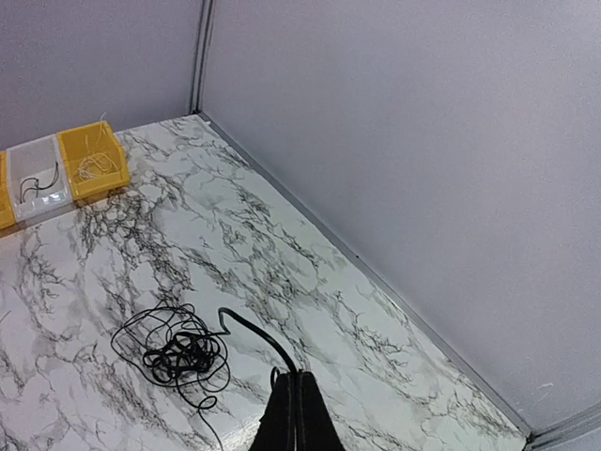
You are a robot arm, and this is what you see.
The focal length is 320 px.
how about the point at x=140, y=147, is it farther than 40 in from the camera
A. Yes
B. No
B
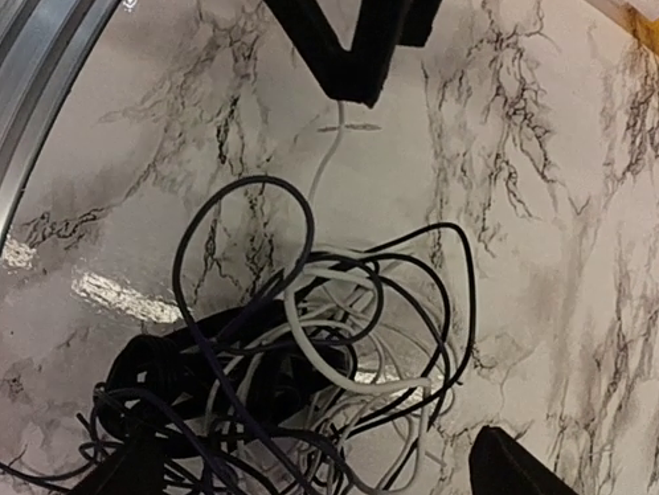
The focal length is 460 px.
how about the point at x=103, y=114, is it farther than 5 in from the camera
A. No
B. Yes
B
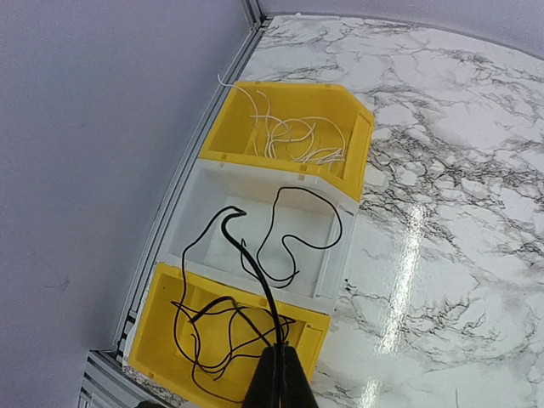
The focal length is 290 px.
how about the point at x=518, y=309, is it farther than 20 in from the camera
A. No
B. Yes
A
